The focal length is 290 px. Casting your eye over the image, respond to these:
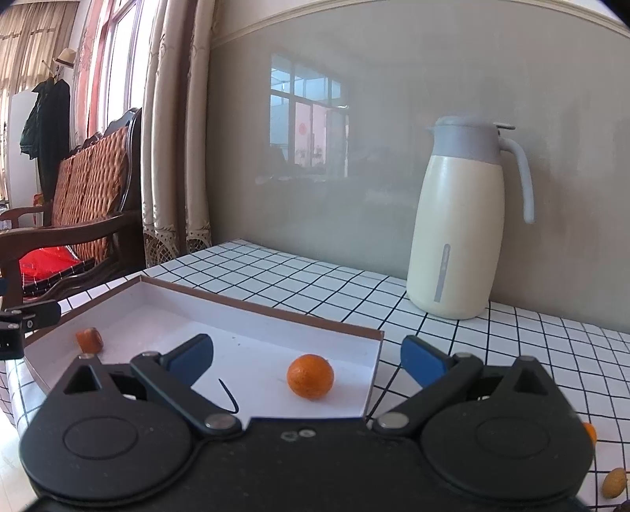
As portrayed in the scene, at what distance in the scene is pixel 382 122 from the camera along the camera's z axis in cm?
46.4

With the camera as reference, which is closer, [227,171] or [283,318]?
[283,318]

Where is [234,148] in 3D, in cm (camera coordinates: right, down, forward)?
(-18.6, -29.8, 67.0)

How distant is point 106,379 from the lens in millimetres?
64

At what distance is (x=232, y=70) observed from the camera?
0.609m

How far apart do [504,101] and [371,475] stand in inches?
20.48

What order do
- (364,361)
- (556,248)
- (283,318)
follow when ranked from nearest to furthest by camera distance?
(364,361) < (283,318) < (556,248)

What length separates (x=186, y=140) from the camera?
0.625m

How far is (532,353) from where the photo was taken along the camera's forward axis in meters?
0.285

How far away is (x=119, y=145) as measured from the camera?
2.461ft

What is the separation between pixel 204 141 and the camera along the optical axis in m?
0.654

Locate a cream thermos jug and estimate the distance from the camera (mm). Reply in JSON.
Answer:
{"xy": [459, 221], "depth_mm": 335}

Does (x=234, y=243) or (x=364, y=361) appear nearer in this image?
(x=364, y=361)

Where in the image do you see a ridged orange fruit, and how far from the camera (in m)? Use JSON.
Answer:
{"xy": [311, 377], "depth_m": 0.230}

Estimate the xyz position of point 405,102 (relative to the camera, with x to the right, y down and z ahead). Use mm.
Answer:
(167, -287, 431)

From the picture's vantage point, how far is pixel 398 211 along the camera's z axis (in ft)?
1.631

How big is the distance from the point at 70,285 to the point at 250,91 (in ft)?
2.386

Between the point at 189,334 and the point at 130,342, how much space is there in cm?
7.7

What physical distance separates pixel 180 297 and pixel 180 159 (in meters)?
0.462
